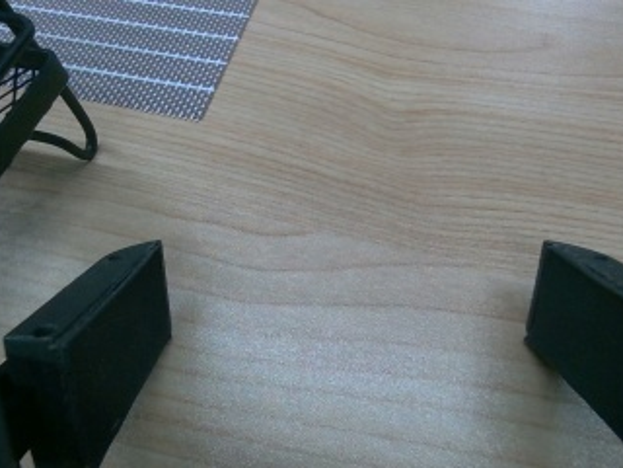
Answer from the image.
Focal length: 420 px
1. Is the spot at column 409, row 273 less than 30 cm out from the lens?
yes
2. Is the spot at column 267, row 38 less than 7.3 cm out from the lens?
no
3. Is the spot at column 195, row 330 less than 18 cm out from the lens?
yes
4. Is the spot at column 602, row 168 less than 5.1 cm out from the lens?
no
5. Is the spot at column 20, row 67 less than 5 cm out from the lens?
no
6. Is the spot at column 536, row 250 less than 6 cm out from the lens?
no
